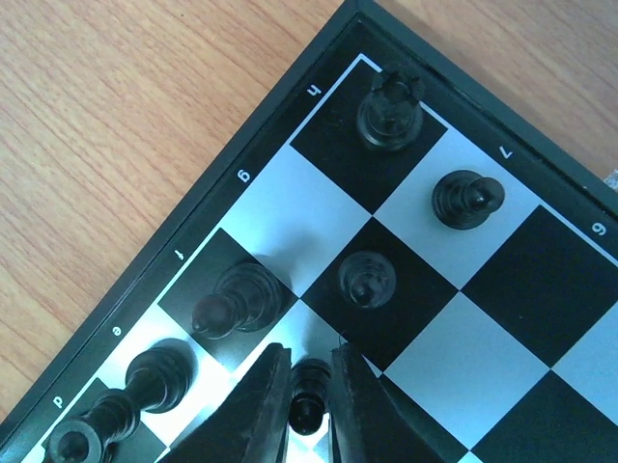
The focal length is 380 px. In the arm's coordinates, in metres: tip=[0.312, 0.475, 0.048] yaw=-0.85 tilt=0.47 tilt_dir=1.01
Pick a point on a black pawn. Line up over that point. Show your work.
Black pawn: pixel (309, 391)
Spot straight below the gripper: (319, 350)
Error right in the picture: about -0.001 m
Error up in the picture: about -0.006 m
Picture right, in the arm's axes = (cos(yaw), sin(yaw)) = (cos(-0.85), sin(-0.85)) = (0.660, -0.751)
Picture up, in the arm's axes = (-sin(yaw), cos(yaw)) = (0.751, 0.660)
Move = error right * picture right + error up * picture up = -0.001 * (0.660, -0.751) + (-0.006) * (0.751, 0.660) = (-0.005, -0.003) m
New position = tip + move = (0.312, 0.475) + (-0.005, -0.003) = (0.307, 0.472) m
Length of the move = sqrt((-0.005)^2 + (-0.003)^2) = 0.006 m
Lined up before the move (within 0.02 m)? 0.006 < 0.02, so yes
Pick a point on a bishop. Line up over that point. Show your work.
Bishop: pixel (237, 300)
Spot straight below the gripper: (319, 350)
Error right in the picture: about -0.017 m
Error up in the picture: about 0.017 m
Picture right, in the arm's axes = (cos(yaw), sin(yaw)) = (cos(-0.85), sin(-0.85)) = (0.660, -0.751)
Picture up, in the arm's axes = (-sin(yaw), cos(yaw)) = (0.751, 0.660)
Move = error right * picture right + error up * picture up = -0.017 * (0.660, -0.751) + 0.017 * (0.751, 0.660) = (0.002, 0.024) m
New position = tip + move = (0.312, 0.475) + (0.002, 0.024) = (0.314, 0.499) m
Length of the move = sqrt(0.002^2 + 0.024^2) = 0.024 m
Lined up before the move (within 0.02 m)? 0.024 >= 0.02, so no
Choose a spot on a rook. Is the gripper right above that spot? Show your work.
Rook: pixel (388, 108)
Spot straight below the gripper: (319, 350)
Error right in the picture: about 0.018 m
Error up in the picture: about 0.060 m
Picture right, in the arm's axes = (cos(yaw), sin(yaw)) = (cos(-0.85), sin(-0.85)) = (0.660, -0.751)
Picture up, in the arm's axes = (-sin(yaw), cos(yaw)) = (0.751, 0.660)
Move = error right * picture right + error up * picture up = 0.018 * (0.660, -0.751) + 0.060 * (0.751, 0.660) = (0.057, 0.026) m
New position = tip + move = (0.312, 0.475) + (0.057, 0.026) = (0.369, 0.501) m
Length of the move = sqrt(0.057^2 + 0.026^2) = 0.063 m
Lined up (within 0.02 m)? 0.063 >= 0.02, so no
